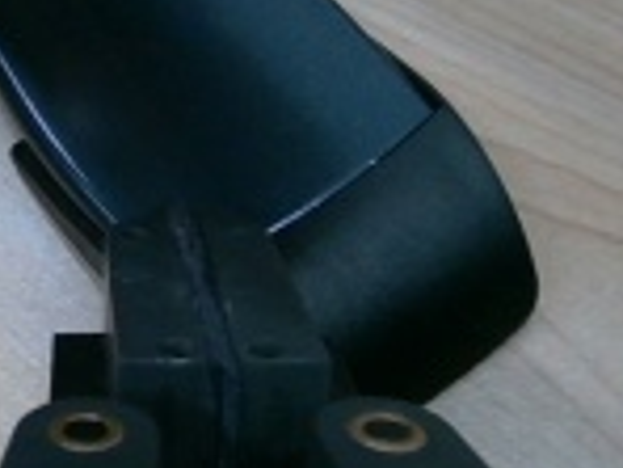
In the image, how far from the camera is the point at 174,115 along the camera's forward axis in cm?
11.9

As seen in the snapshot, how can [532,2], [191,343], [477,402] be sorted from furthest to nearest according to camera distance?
[532,2] → [477,402] → [191,343]

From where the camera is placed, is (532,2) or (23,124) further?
(532,2)

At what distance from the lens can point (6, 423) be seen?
0.384 ft

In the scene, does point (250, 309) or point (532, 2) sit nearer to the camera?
point (250, 309)

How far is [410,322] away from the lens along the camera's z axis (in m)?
0.115

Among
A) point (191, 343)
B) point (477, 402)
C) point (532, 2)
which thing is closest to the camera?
point (191, 343)

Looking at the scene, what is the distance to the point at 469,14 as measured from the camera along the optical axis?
0.152 metres

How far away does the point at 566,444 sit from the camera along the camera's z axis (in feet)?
0.399

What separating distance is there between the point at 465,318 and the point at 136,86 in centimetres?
5.3

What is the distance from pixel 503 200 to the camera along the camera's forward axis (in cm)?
12.2

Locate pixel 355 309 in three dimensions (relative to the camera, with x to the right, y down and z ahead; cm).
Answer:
(0.4, 0.8, 10.4)

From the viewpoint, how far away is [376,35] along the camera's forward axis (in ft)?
0.490

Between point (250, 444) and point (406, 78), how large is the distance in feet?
0.218

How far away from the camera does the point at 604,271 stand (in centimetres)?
13.3

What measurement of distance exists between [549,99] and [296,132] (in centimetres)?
4.7

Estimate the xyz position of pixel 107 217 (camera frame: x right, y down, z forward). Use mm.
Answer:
(-23, -2, 102)

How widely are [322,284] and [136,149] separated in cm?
3.1

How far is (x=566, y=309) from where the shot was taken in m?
0.130

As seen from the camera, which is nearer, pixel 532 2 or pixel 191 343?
pixel 191 343

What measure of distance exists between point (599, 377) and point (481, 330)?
1.7 cm

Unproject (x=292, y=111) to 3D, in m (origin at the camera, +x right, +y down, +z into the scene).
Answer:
(-0.003, -0.015, 0.118)

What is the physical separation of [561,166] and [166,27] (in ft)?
0.194
